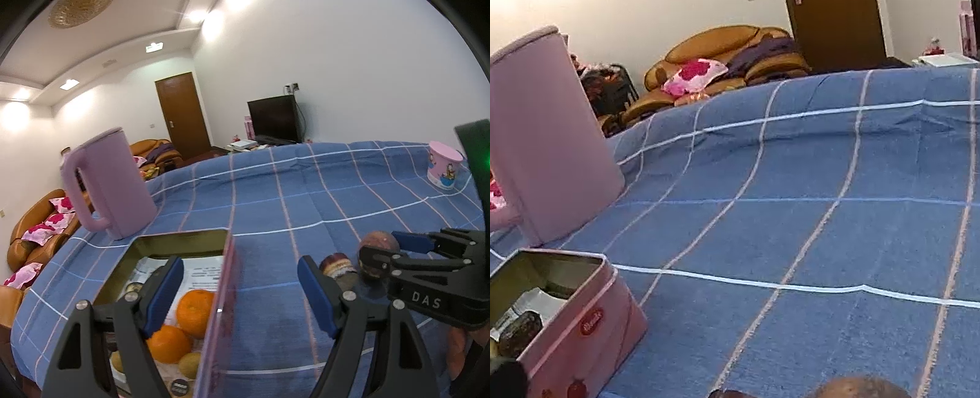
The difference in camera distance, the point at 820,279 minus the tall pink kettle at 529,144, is -19 cm.
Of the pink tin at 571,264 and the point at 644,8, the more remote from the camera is the point at 644,8.
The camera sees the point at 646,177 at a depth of 47 cm.
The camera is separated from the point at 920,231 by 23 cm.
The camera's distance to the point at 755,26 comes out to 387 cm.
